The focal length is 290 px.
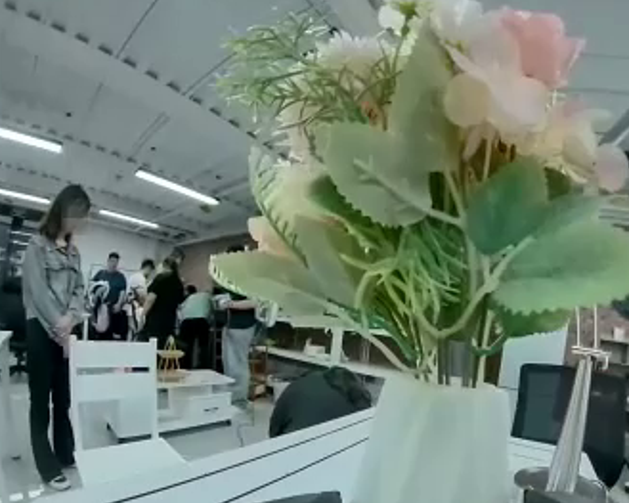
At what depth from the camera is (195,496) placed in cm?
29.4

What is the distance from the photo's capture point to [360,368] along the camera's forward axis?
2.964 metres

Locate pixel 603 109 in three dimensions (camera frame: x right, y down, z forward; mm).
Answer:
(1927, -1294, 1502)

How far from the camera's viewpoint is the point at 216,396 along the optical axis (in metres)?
2.414

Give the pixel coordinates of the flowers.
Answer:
(431, 180)

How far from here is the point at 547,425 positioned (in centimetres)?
71.2

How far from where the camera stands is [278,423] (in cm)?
132.7

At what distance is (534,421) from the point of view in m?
0.755

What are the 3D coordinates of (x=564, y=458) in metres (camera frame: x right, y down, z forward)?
(0.329, 0.271, 0.221)

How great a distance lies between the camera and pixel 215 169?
443.6 cm

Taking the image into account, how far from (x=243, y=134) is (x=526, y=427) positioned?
3709 millimetres

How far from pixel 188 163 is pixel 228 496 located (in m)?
4.644

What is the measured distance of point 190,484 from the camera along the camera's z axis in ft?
1.047
